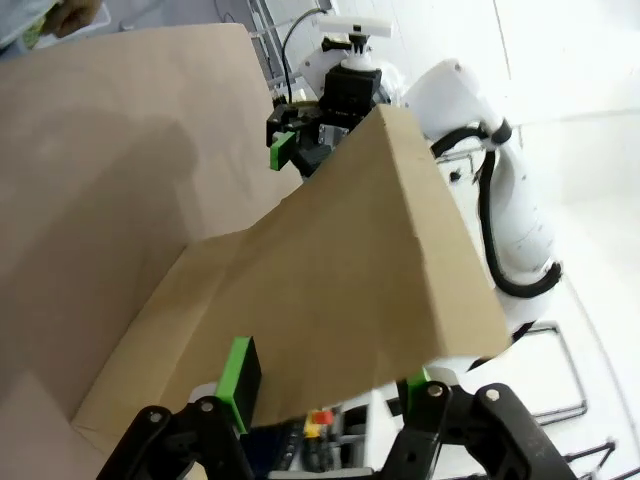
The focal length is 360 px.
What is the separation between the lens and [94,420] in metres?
0.192

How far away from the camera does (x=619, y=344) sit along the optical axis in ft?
7.197

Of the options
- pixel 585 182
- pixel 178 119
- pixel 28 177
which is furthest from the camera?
pixel 585 182

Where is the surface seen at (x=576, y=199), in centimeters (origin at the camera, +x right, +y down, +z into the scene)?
(318.9, -57.8, 371.7)

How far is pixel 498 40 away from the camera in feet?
9.534

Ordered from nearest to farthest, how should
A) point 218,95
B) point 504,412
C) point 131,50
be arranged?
point 504,412, point 131,50, point 218,95

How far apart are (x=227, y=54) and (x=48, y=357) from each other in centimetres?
54.4

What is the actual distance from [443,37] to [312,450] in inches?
140.31

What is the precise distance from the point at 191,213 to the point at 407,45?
3.439 meters

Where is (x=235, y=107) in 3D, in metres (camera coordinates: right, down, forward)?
(-0.141, -0.228, 0.558)

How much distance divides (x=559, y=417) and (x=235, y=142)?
8.913 feet

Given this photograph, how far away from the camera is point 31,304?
0.189 meters

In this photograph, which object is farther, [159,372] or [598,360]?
[598,360]

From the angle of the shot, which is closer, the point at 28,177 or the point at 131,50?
the point at 28,177

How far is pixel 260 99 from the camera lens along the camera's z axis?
0.678 metres

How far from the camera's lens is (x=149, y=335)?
0.838 ft

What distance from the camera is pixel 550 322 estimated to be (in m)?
2.663

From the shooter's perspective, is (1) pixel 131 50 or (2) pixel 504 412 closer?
(2) pixel 504 412

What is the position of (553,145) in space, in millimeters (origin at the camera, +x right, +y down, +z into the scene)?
(2614, -1127, 3386)

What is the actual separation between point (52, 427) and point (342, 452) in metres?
1.376

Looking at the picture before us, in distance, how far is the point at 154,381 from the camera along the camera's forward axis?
0.686 ft

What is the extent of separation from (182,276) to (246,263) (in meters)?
0.091

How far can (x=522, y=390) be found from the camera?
7.519 ft
